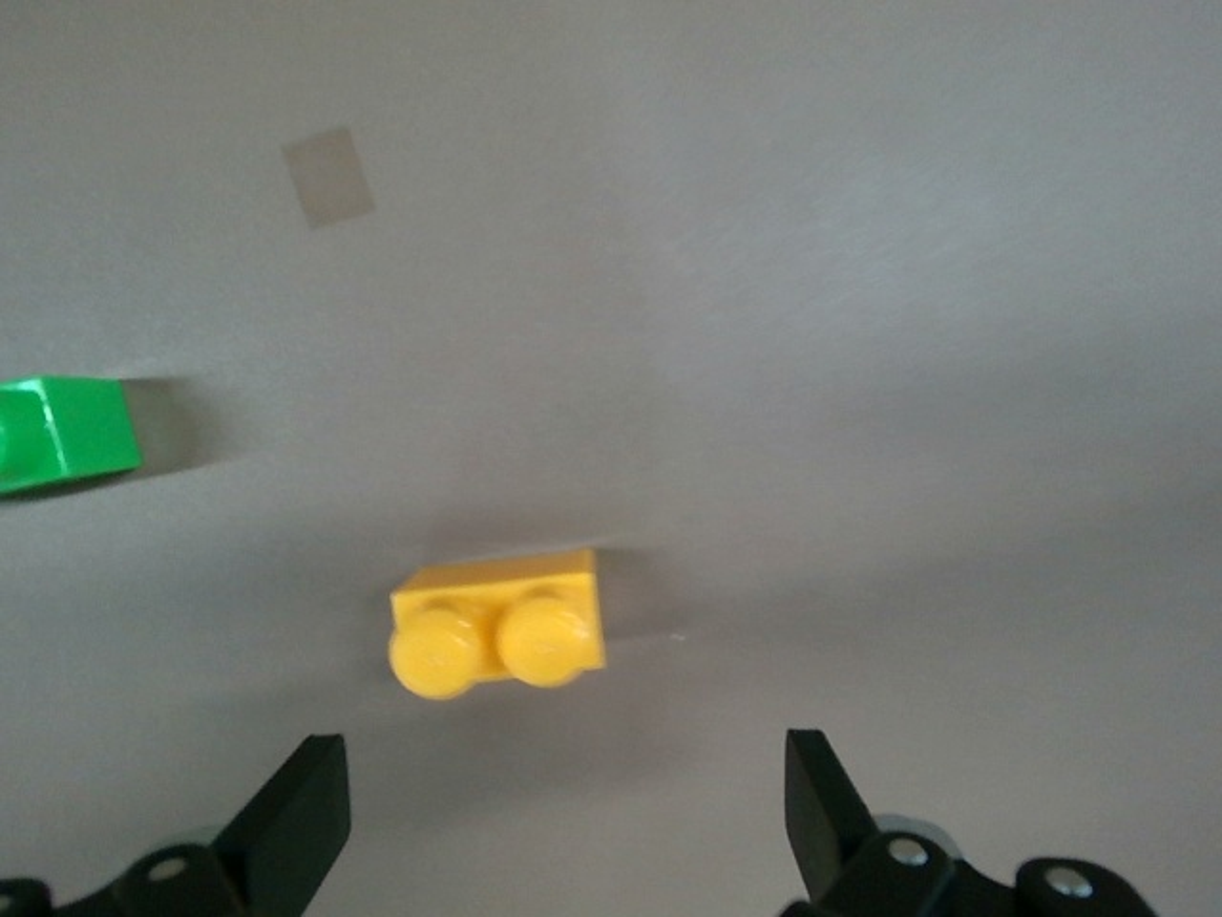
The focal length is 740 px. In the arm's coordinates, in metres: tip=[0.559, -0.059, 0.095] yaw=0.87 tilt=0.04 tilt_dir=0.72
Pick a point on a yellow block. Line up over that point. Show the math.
Yellow block: at (503, 623)
Spot straight below the gripper: (575, 662)
Offset right in the image ≈ -0.022 m
Offset up in the image ≈ 0.010 m
Image right, in the arm's axes = (cos(yaw), sin(yaw)) = (cos(0.87), sin(0.87)) = (0.645, 0.764)
Image up, in the arm's axes = (-sin(yaw), cos(yaw)) = (-0.764, 0.645)
Move = offset right * image right + offset up * image up = -0.022 * (0.645, 0.764) + 0.010 * (-0.764, 0.645) = (-0.022, -0.010) m
New position = tip + move = (0.559, -0.059) + (-0.022, -0.010) = (0.537, -0.069) m
Distance to move = sqrt((-0.022)^2 + (-0.010)^2) = 0.024 m
Lined up before the move (within 0.02 m)? 0.024 >= 0.02, so no
